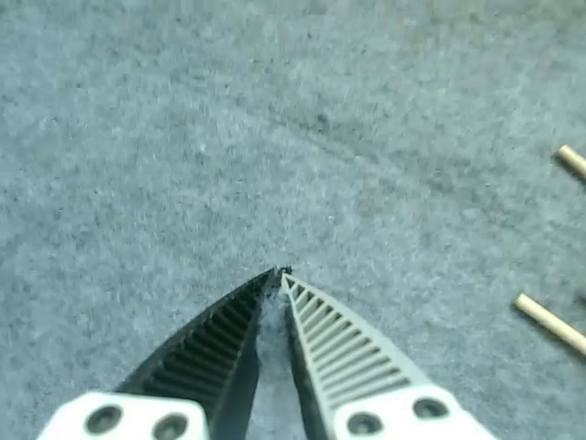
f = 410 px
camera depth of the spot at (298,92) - 20.6 cm
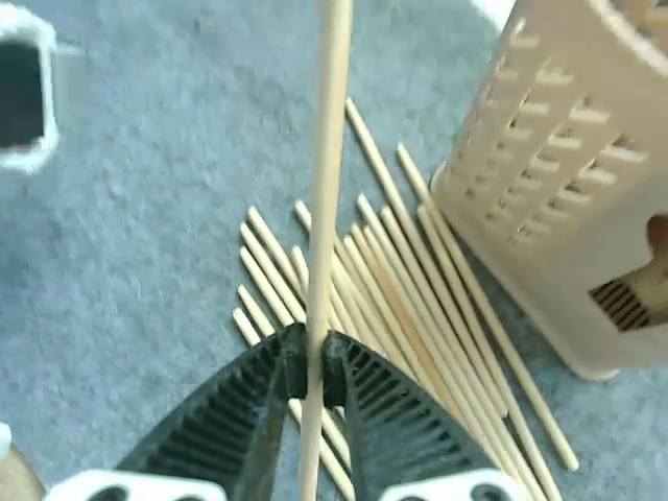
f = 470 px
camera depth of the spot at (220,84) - 28.7 cm
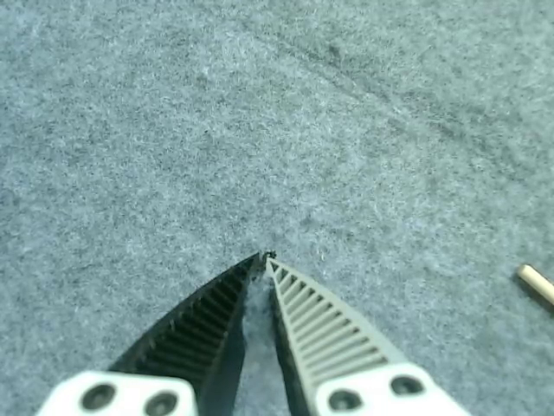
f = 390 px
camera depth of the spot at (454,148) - 16.8 cm
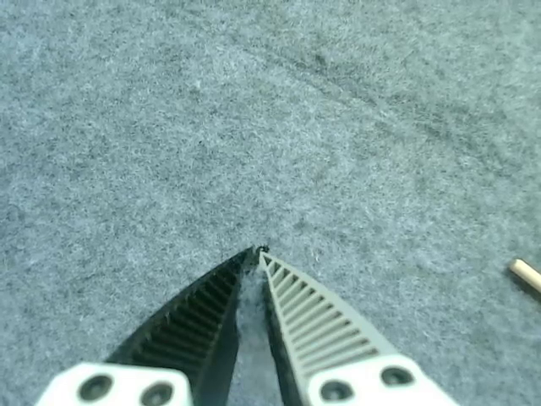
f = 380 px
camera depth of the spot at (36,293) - 17.2 cm
